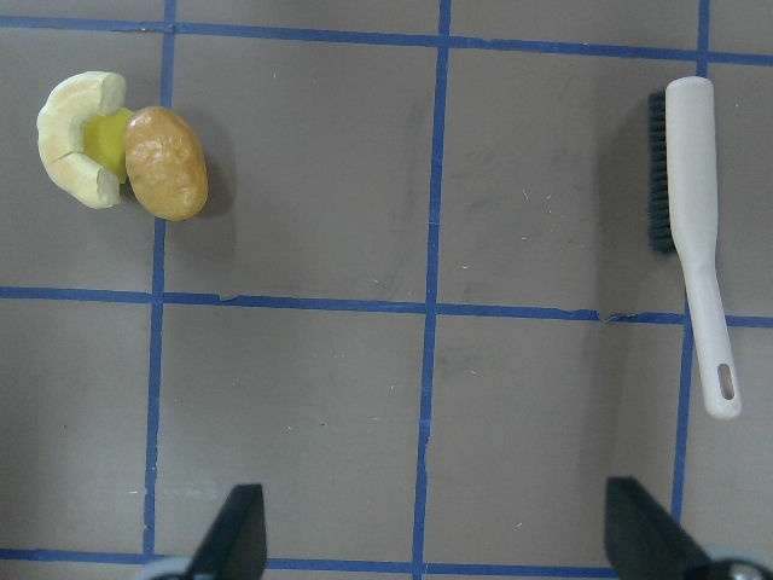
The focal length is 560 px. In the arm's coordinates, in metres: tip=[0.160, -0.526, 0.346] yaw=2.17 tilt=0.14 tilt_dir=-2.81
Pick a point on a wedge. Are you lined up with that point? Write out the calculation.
Wedge: at (75, 152)
Spot straight below the gripper: (392, 368)
Offset right in the picture: about -0.248 m
Offset up in the picture: about 0.184 m
Picture right, in the arm's axes = (cos(yaw), sin(yaw)) = (cos(2.17), sin(2.17)) = (-0.564, 0.826)
Picture up, in the arm's axes = (-sin(yaw), cos(yaw)) = (-0.826, -0.564)
Move = offset right * picture right + offset up * picture up = -0.248 * (-0.564, 0.826) + 0.184 * (-0.826, -0.564) = (-0.012, -0.309) m
Target = tip + move = (0.160, -0.526) + (-0.012, -0.309) = (0.148, -0.835) m
Distance to move = sqrt((-0.012)^2 + (-0.309)^2) = 0.309 m
Lined up (within 0.02 m)? 0.309 >= 0.02, so no
